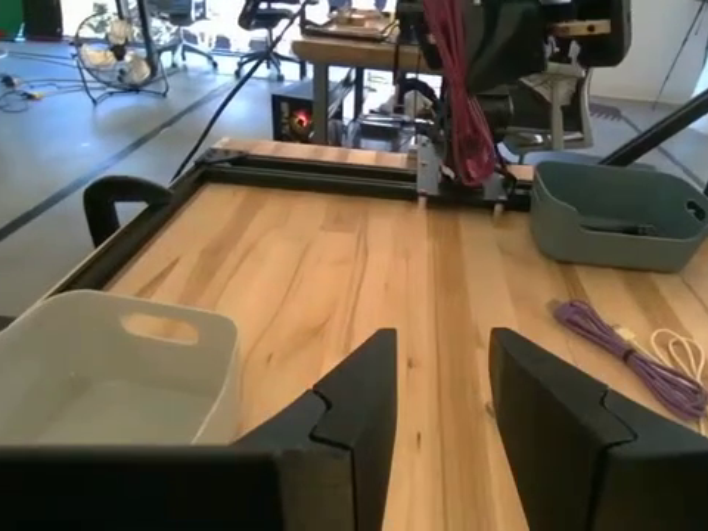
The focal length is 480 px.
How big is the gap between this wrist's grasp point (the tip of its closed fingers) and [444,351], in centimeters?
32.5

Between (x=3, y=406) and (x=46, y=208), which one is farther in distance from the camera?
(x=46, y=208)

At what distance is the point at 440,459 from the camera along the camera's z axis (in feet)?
1.078

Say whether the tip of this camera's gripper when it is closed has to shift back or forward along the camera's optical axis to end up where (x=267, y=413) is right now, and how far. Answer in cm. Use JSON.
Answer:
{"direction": "forward", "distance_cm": 25.6}

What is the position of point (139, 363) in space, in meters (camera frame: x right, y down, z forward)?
(-0.155, 0.072, 0.364)

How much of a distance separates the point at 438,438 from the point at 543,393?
0.293m

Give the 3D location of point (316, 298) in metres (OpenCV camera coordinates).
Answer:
(-0.036, 0.033, 0.485)

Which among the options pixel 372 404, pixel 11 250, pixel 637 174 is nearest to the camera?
pixel 372 404

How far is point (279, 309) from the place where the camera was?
47.0cm

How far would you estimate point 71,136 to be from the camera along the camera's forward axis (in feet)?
11.248

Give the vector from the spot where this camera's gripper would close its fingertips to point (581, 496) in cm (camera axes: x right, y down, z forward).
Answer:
(0.9, 1.1, -4.7)

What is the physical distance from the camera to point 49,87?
4.192 metres

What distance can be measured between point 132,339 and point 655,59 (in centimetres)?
474.7

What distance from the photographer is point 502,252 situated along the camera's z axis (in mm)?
568

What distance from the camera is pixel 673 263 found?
0.527 m

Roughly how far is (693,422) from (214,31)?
527.1cm

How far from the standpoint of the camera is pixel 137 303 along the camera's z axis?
1.119ft

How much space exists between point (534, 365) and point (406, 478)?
266mm

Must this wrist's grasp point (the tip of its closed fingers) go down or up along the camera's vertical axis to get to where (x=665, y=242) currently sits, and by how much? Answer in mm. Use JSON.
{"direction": "up", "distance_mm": 46}

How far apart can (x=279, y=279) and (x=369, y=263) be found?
0.101 meters

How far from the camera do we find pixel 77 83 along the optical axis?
4.346 meters

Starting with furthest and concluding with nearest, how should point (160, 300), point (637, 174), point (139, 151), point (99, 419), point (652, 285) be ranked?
point (139, 151) → point (637, 174) → point (652, 285) → point (160, 300) → point (99, 419)

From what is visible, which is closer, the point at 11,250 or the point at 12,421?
the point at 12,421

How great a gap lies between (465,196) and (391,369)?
600 mm

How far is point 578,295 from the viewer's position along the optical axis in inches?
19.61

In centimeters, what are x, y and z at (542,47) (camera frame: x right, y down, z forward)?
(14.5, -16.7, 35.4)

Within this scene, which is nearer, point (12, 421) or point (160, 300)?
point (12, 421)
